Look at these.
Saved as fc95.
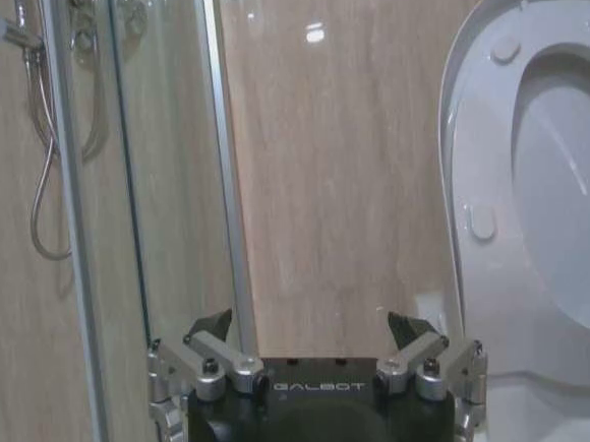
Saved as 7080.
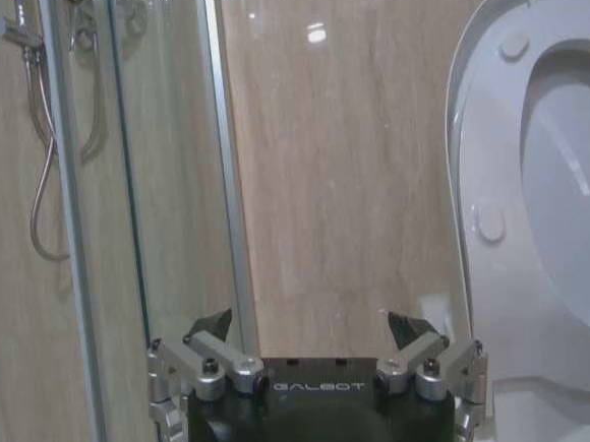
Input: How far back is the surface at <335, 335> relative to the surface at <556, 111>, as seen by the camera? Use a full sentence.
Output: The surface at <335, 335> is more remote from the camera than the surface at <556, 111> by 35.0 centimeters.
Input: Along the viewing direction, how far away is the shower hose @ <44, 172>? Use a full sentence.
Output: As far as I can tell, the shower hose @ <44, 172> is 90.9 centimeters from the camera.
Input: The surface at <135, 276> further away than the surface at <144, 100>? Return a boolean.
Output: False
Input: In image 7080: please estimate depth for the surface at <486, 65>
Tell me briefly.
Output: The depth of the surface at <486, 65> is 48.3 centimeters.
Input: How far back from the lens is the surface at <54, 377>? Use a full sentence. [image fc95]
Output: As far as I can tell, the surface at <54, 377> is 94.7 centimeters from the camera.
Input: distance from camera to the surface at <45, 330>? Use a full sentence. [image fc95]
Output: As far as I can tell, the surface at <45, 330> is 95.0 centimeters from the camera.
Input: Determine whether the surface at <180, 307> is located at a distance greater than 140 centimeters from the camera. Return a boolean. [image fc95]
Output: False
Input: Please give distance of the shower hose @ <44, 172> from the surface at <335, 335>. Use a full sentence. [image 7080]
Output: Measured in 3D, the distance from the shower hose @ <44, 172> to the surface at <335, 335> is 86.2 centimeters.
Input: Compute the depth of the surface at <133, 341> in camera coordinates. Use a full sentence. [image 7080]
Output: The picture puts the surface at <133, 341> at a depth of 43.9 centimeters.
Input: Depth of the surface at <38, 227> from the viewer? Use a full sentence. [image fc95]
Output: From where the picture was taken, the surface at <38, 227> is about 94.4 centimeters away.
